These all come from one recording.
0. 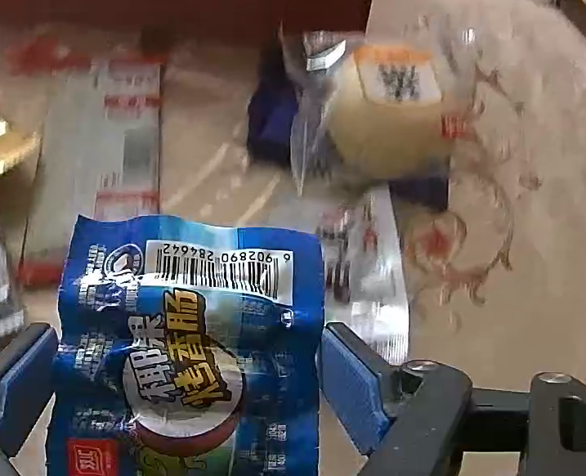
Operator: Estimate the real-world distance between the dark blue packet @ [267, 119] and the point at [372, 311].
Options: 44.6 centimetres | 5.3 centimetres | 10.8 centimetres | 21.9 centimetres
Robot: 10.8 centimetres
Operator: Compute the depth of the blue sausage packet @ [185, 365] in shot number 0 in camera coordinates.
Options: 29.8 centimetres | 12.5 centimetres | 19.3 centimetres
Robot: 12.5 centimetres
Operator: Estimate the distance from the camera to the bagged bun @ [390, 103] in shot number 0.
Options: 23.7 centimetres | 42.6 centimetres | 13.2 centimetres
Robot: 23.7 centimetres
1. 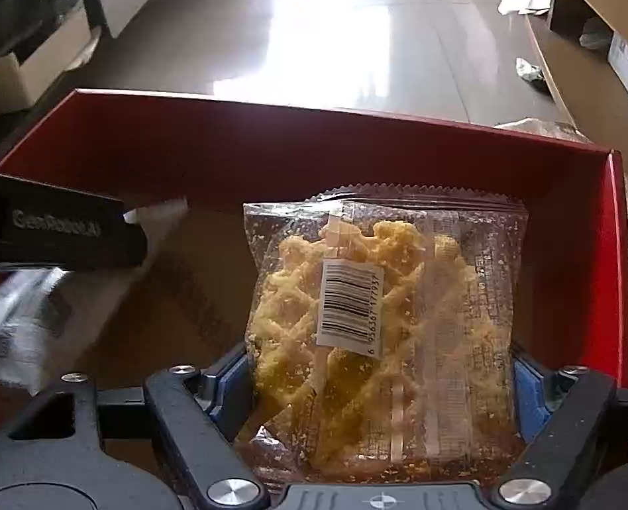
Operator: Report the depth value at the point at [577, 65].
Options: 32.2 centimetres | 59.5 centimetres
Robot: 59.5 centimetres
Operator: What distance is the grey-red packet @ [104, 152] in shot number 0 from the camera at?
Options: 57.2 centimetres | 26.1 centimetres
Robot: 26.1 centimetres
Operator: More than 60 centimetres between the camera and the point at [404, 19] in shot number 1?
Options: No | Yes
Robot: Yes
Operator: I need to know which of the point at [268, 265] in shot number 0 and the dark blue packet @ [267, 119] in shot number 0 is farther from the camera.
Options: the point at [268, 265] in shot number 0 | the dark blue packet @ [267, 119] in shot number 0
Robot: the dark blue packet @ [267, 119] in shot number 0
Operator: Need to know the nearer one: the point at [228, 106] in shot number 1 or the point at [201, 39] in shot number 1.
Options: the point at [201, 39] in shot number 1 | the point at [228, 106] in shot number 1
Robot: the point at [228, 106] in shot number 1
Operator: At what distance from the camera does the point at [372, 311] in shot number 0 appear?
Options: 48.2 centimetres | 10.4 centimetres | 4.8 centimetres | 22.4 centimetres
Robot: 22.4 centimetres
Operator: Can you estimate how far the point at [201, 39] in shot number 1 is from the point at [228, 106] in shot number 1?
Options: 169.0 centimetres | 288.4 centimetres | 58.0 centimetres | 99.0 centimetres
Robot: 99.0 centimetres
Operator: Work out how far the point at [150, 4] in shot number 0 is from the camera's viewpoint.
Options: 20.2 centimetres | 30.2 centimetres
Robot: 30.2 centimetres
